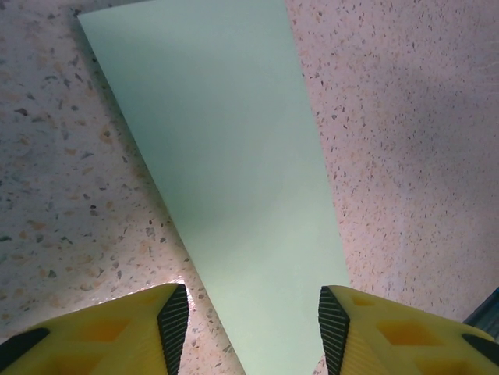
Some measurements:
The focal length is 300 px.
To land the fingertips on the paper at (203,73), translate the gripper 2.1 centimetres left, 5.8 centimetres up and 6.0 centimetres forward.
